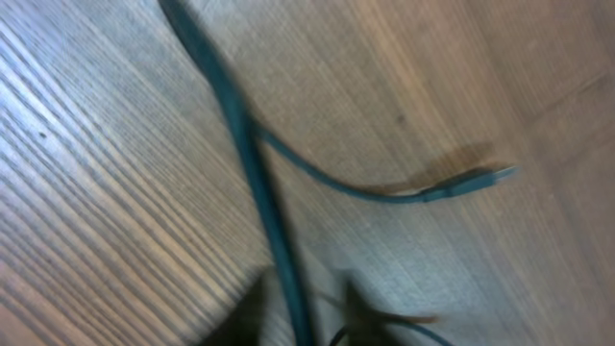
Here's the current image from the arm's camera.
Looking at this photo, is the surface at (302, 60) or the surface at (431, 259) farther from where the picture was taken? the surface at (431, 259)
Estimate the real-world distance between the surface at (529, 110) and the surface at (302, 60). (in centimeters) 12.5 centimeters
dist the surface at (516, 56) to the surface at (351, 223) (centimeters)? 12.0 centimeters
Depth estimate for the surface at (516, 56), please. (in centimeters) 15.6 centimeters
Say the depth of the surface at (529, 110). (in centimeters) 16.5 centimeters
